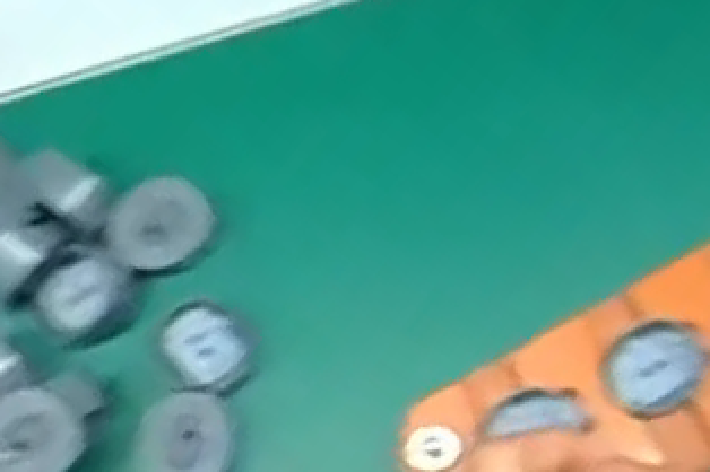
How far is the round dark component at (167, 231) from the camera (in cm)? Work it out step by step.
Edges: (104, 224), (216, 224)
Real span: about 3.2 cm
Span in the image = 216 - 104 = 112 px
Focal length: about 1430 px
Depth = focal length * real span / span in the image = 1430 * 3.2 / 112 = 40.9 cm
